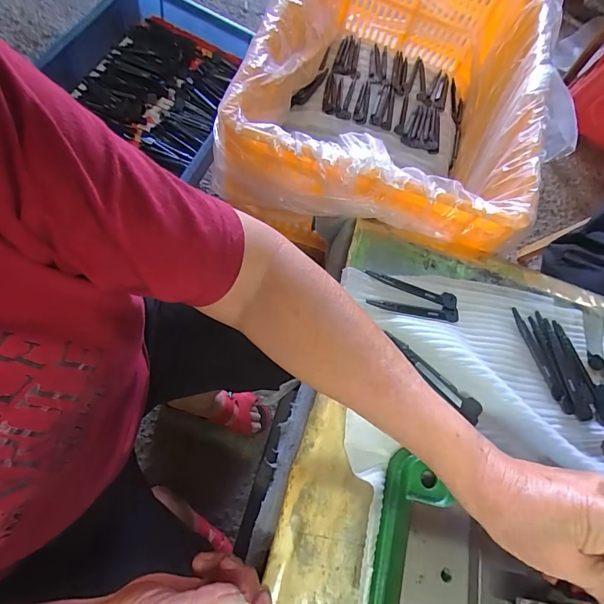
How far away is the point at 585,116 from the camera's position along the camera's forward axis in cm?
113.3

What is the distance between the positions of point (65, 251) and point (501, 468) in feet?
0.906

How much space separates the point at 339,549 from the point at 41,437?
0.229m

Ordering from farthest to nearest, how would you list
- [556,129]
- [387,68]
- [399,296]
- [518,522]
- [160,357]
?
[387,68] → [556,129] → [160,357] → [399,296] → [518,522]

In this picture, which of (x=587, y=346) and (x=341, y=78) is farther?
(x=341, y=78)

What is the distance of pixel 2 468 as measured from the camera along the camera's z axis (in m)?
0.242

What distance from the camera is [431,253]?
42.4cm

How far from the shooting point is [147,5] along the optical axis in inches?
27.14

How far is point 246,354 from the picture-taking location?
498 millimetres

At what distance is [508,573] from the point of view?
27.8 cm

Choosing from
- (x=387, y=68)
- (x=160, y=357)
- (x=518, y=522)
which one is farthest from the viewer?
(x=387, y=68)

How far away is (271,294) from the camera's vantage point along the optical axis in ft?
0.869

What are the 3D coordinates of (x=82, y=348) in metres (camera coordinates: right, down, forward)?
(-0.143, 0.030, 0.260)

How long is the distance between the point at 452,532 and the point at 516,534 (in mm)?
70

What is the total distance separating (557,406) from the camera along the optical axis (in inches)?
15.01

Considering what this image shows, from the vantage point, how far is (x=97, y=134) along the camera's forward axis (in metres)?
0.196

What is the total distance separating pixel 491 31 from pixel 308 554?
76.0cm

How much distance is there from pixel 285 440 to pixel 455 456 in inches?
6.05

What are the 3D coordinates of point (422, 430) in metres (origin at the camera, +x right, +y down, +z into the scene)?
(0.076, 0.081, 0.253)

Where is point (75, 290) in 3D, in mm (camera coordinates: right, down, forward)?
(-131, -6, 232)

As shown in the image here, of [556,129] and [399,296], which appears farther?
[556,129]

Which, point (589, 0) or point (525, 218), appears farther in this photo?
point (589, 0)

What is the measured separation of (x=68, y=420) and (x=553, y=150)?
796mm
